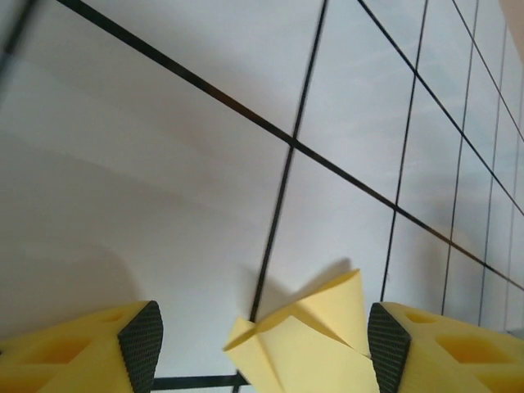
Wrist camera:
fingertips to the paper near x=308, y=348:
6.6 centimeters
